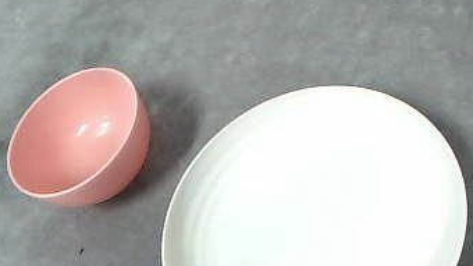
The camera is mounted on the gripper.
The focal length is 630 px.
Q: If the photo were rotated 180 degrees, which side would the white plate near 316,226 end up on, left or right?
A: left
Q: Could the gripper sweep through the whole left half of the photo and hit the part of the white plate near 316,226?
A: no
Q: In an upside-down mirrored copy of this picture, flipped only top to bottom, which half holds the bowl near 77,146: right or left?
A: left
